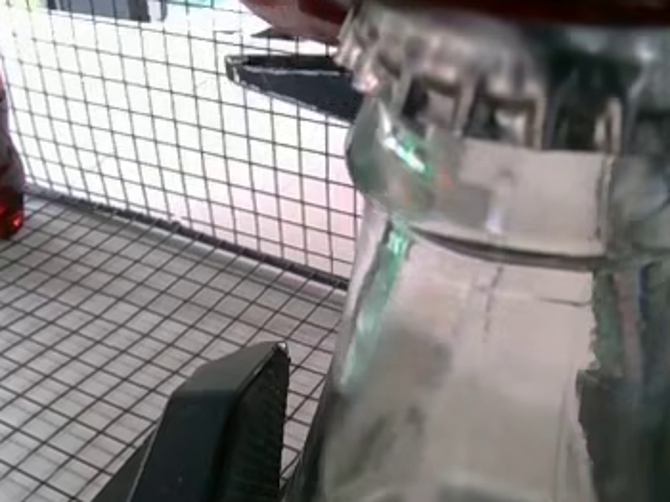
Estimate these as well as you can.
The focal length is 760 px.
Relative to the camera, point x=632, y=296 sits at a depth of 2.6 in.
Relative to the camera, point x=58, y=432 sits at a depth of 10.4 in.
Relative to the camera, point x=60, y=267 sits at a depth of 14.1 in.
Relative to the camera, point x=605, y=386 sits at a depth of 2.7 in.
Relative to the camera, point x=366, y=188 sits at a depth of 3.0 in.
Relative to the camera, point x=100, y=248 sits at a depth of 14.7 in.
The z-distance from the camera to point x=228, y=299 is 13.3 in.
